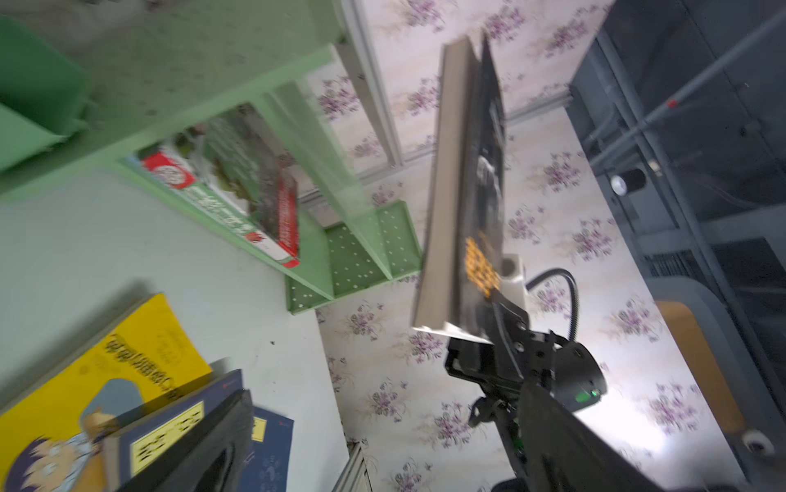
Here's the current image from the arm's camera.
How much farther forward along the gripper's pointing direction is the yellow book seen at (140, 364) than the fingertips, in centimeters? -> 16.4cm
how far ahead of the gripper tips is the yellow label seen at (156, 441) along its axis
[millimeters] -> 114mm
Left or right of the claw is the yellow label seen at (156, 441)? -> left
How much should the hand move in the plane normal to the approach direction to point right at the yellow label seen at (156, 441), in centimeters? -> left 25.3cm, then down 22.9cm
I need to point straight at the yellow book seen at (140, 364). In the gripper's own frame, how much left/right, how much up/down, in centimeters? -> left 28.8cm, then down 17.5cm
